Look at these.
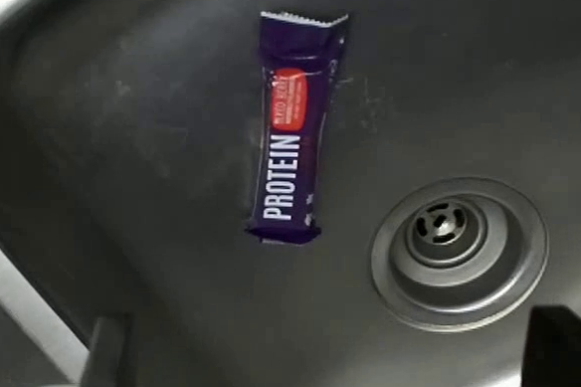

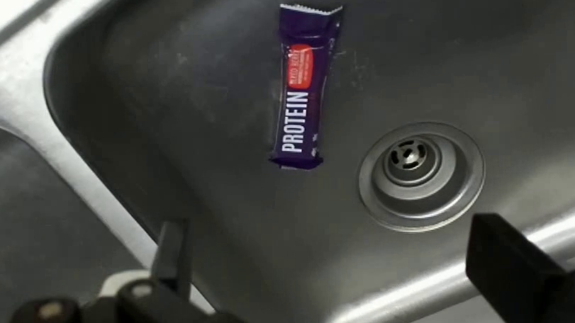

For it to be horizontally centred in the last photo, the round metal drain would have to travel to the left.
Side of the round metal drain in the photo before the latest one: right.
